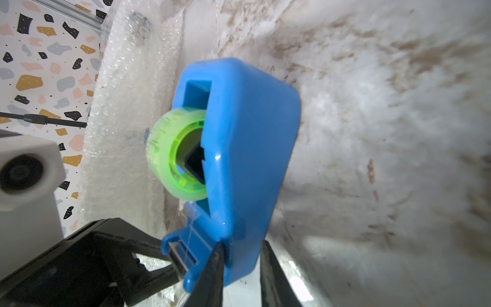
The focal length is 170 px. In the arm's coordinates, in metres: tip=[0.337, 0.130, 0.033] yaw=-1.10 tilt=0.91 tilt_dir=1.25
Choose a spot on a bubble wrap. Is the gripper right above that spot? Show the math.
Bubble wrap: at (124, 106)
Going straight down, the gripper lands at: (242, 250)
Error right in the picture ≈ -0.145 m
Error up in the picture ≈ 0.106 m
Picture right, in the arm's axes = (cos(yaw), sin(yaw)) = (cos(-1.10), sin(-1.10)) = (0.454, -0.891)
Picture up, in the arm's axes = (-sin(yaw), cos(yaw)) = (0.891, 0.454)
Move = error right * picture right + error up * picture up = -0.145 * (0.454, -0.891) + 0.106 * (0.891, 0.454) = (0.029, 0.177) m
Goal = tip + move = (0.337, 0.130) + (0.029, 0.177) = (0.366, 0.307) m
Length of the move = sqrt(0.029^2 + 0.177^2) = 0.179 m
Lined up (within 0.02 m)? 0.179 >= 0.02, so no
